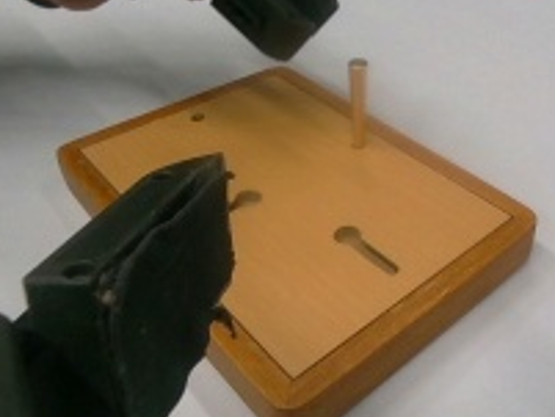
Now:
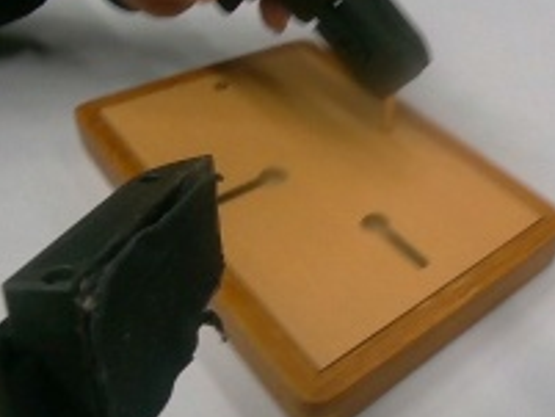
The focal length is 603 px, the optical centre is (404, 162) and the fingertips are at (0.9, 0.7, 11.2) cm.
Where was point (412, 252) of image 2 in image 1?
[384, 259]
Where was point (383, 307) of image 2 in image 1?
[355, 314]
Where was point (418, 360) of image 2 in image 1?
[395, 363]
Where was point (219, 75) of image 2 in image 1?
[196, 107]
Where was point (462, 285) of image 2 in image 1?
[434, 287]
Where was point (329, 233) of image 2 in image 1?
[302, 247]
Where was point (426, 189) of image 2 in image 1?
[397, 198]
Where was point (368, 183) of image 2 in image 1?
[340, 198]
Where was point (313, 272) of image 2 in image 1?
[286, 285]
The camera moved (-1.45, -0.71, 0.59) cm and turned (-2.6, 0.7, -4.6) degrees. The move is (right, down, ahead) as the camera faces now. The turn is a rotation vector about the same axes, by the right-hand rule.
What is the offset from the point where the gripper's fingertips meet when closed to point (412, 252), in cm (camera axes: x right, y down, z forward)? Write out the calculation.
Match in image 1: (384, 259)
Lens distortion: small
With the camera's turn undone = (384, 259) rotated by (2.6, -0.7, 4.6) degrees = (370, 229)
Shift in x = 370 - 412 = -42 px
Pixels from centre = 370 - 404 = -34 px
Depth = (focal length * move right - pixels from centre * move ahead) / shift = (603 * (-1.45) - (-34) * 0.59) / (-42) = (-874.35 - (-20.06)) / (-42) = -854.29 / (-42) = 20.3 cm
Right of the camera = (x - centre x) * depth / focal length = (412 - 404) * 20.3 / 603 = 0.3 cm
Down from the camera = (y - centre y) * depth / focal length = (252 - 162) * 20.3 / 603 = 3.0 cm
From the fingertips = (right, down, depth) - fingertips = (0.3, 3.0, 20.3) - (0.9, 0.7, 11.2) = (-0.6, 2.3, 9.1) cm
Between the fingers? no
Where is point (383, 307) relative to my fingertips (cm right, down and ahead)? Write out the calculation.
Match in image 1: (355, 314)
Lens distortion: small
With the camera's turn undone = (355, 314) rotated by (2.6, -0.7, 4.6) degrees = (337, 281)
Shift in x = 337 - 383 = -46 px
Pixels from centre = 337 - 404 = -67 px
Depth = (focal length * move right - pixels from centre * move ahead) / shift = (603 * (-1.45) - (-67) * 0.59) / (-46) = (-874.35 - (-39.53)) / (-46) = -834.82 / (-46) = 18.1 cm
Right of the camera = (x - centre x) * depth / focal length = (383 - 404) * 18.1 / 603 = -0.6 cm
Down from the camera = (y - centre y) * depth / focal length = (307 - 162) * 18.1 / 603 = 4.4 cm
From the fingertips = (right, down, depth) - fingertips = (-0.6, 4.4, 18.1) - (0.9, 0.7, 11.2) = (-1.5, 3.7, 6.9) cm
Between the fingers? no
